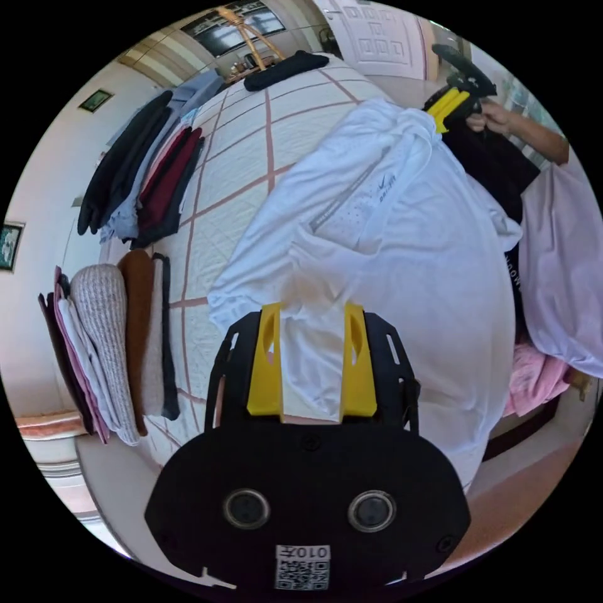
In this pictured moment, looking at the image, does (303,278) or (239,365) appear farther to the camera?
(303,278)

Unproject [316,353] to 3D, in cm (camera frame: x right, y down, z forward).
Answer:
(1.6, 5.5, 20.8)

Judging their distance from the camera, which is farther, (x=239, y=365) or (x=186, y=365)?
(x=186, y=365)

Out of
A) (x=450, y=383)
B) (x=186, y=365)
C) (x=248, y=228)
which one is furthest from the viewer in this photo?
(x=186, y=365)

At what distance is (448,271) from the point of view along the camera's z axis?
15.9cm

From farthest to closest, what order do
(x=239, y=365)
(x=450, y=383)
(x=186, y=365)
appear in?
(x=186, y=365), (x=450, y=383), (x=239, y=365)

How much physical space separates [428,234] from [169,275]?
0.474 m

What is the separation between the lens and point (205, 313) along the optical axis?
27.6cm

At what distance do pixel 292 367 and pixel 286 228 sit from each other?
18.3cm

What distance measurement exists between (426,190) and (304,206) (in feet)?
0.557

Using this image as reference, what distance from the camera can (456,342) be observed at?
151 mm

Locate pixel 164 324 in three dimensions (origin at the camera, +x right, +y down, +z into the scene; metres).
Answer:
(-0.293, 0.035, 0.304)

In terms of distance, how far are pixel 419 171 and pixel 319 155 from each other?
15.2 cm

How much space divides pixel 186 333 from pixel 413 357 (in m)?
0.369

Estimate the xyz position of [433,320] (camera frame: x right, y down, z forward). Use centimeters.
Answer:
(14.3, 1.3, 16.3)

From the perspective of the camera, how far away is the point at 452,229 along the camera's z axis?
0.517 ft

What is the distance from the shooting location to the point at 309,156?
21.7cm

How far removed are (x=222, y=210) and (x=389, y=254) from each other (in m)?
0.292

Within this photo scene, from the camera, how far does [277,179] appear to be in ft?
0.777

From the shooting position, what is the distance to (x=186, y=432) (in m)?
0.307

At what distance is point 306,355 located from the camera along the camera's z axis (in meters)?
0.213

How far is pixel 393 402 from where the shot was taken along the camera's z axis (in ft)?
0.201
